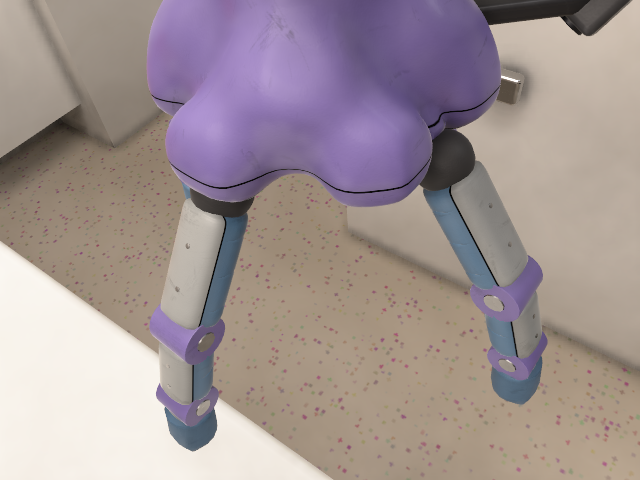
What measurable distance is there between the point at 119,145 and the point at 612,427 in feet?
5.09

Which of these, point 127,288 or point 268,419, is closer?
point 268,419

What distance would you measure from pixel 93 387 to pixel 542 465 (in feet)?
3.04

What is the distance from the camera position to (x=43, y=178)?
1.69m

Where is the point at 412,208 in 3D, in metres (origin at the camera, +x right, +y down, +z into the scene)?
(0.208, -0.071, 1.230)

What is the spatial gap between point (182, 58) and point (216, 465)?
0.889 feet

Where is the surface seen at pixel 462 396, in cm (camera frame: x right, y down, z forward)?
(29.7, 32.6, 114.1)

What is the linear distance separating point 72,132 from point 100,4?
1.581 feet

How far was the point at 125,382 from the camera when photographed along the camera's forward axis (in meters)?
0.40

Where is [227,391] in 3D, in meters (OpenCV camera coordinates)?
(-0.201, 0.329, 1.188)

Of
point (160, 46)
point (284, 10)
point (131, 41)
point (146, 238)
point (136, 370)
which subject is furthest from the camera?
point (131, 41)

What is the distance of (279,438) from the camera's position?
43.85 inches

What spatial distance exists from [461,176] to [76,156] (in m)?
1.77

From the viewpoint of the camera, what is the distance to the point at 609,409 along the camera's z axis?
110.0cm

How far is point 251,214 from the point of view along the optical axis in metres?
1.52

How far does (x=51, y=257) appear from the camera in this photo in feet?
4.84

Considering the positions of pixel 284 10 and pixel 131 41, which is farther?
pixel 131 41

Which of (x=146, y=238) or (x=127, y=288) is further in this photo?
(x=146, y=238)

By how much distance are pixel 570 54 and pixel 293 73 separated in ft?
2.50

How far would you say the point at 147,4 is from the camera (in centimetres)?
163.3

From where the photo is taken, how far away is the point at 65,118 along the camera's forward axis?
1833 millimetres

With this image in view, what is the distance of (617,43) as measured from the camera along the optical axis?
0.74 metres

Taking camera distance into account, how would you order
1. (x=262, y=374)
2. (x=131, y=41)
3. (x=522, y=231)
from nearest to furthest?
(x=522, y=231) → (x=262, y=374) → (x=131, y=41)
